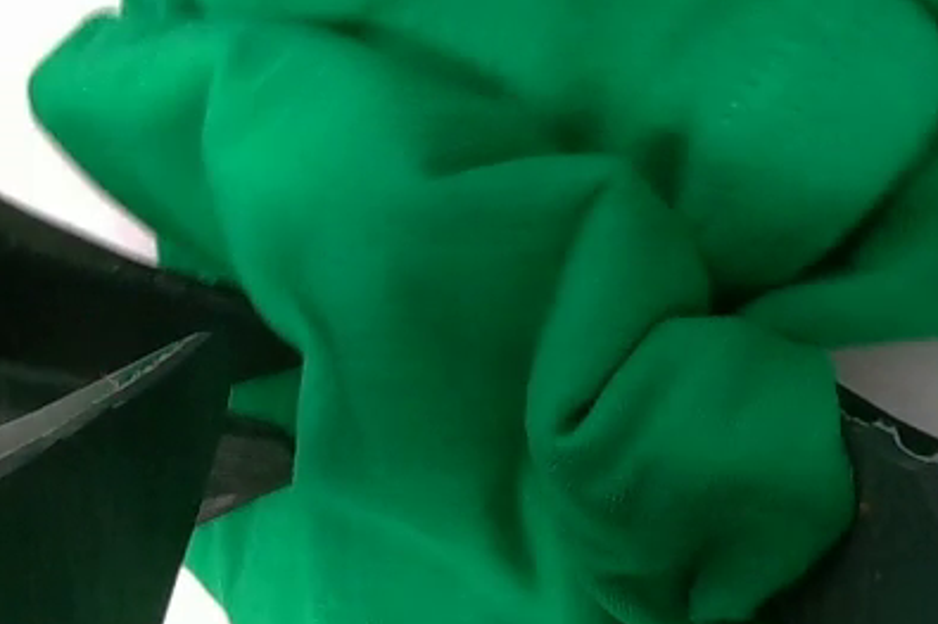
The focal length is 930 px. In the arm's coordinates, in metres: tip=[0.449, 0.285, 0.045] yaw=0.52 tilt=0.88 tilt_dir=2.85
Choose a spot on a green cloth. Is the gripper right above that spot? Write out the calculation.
Green cloth: at (604, 51)
Where the gripper would land: (479, 364)
Offset right in the image: about 0.018 m
Offset up in the image: about 0.050 m
Image right, in the arm's axes = (cos(yaw), sin(yaw)) = (cos(0.52), sin(0.52)) = (0.868, 0.497)
Image up, in the arm's axes = (-sin(yaw), cos(yaw)) = (-0.497, 0.868)
Move = offset right * image right + offset up * image up = 0.018 * (0.868, 0.497) + 0.050 * (-0.497, 0.868) = (-0.009, 0.052) m
Goal = tip + move = (0.449, 0.285) + (-0.009, 0.052) = (0.440, 0.337) m
Distance to move = sqrt((-0.009)^2 + 0.052^2) = 0.053 m
Lined up (within 0.02 m)? 0.053 >= 0.02, so no
